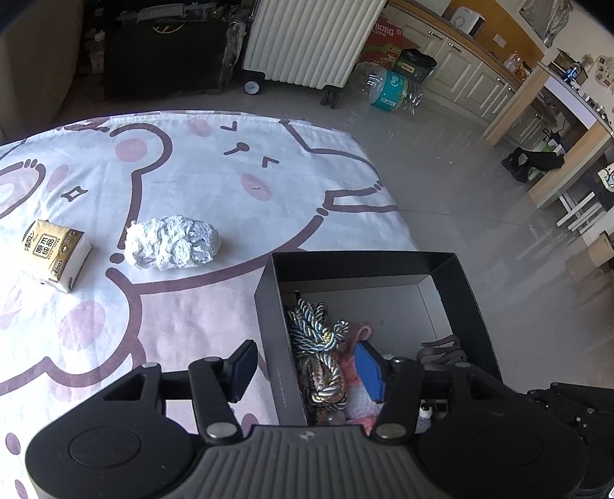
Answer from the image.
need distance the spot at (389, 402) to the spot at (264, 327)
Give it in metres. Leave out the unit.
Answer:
0.159
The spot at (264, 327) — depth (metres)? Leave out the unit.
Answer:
0.221
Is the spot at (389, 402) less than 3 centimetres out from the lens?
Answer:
no
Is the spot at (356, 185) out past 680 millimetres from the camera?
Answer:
no
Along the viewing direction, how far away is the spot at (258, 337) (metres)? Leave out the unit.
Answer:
0.233
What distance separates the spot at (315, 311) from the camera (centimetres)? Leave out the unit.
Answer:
20.8
